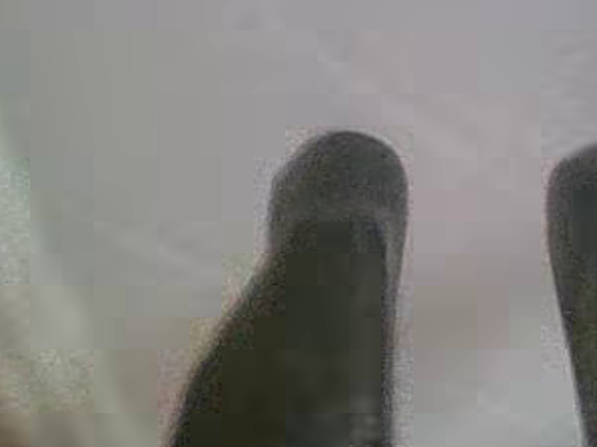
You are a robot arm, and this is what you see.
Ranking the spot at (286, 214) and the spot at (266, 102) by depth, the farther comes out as the spot at (266, 102).
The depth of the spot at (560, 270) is 9.3 centimeters.
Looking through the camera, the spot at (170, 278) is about 31.4 centimeters away.
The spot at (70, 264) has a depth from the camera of 29.5 centimeters.
